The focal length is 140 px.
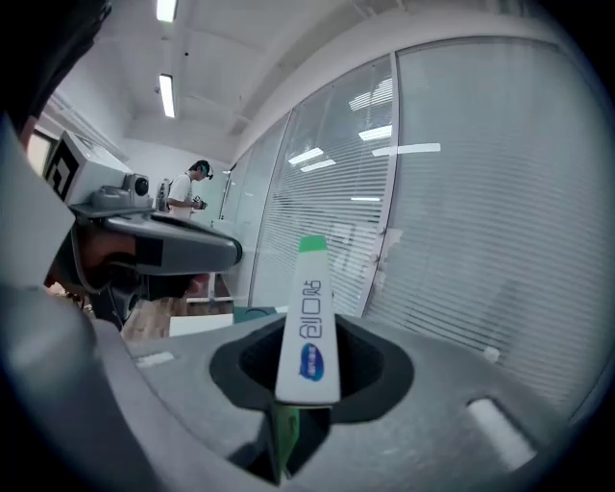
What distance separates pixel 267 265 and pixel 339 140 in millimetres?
993

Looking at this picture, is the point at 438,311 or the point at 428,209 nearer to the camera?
the point at 438,311

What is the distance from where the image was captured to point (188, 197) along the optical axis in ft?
4.132

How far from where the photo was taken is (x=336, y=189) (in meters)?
0.687

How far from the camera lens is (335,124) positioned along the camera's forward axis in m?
0.732

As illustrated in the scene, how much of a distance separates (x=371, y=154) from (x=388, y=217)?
0.310 metres

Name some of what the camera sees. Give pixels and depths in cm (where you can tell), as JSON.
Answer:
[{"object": "person", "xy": [188, 188], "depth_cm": 125.6}, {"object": "package", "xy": [309, 321]}]

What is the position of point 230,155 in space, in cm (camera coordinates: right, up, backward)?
(-187.0, 204.9, -287.2)

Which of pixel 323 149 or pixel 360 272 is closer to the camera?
pixel 360 272

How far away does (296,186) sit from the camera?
944 millimetres

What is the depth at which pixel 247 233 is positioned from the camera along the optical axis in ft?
5.027

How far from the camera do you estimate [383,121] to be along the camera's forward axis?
0.510m

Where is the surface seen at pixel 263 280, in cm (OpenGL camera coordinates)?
(-37.9, -31.3, -114.9)

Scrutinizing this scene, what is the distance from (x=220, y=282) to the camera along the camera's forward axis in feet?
6.730

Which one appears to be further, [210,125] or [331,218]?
[210,125]

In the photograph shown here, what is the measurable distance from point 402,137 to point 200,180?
1890 millimetres

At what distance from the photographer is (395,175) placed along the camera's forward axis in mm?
470

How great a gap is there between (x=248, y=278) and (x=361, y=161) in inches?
54.30
